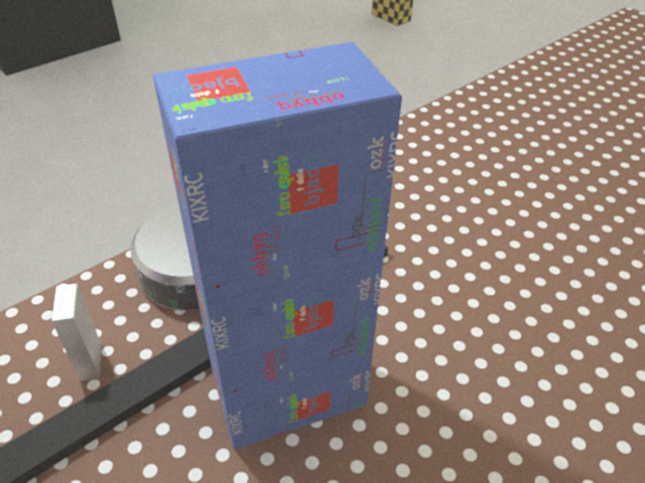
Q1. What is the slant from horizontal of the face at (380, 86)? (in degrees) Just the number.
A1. 0

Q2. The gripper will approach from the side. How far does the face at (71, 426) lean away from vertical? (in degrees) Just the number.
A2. 90

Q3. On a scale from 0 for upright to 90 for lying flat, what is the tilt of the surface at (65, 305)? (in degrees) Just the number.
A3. 90

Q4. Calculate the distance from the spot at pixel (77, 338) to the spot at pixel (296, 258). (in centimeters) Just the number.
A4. 17

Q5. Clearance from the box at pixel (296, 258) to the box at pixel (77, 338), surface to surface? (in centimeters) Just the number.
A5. 7

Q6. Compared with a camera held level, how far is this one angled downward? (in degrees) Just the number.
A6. 44

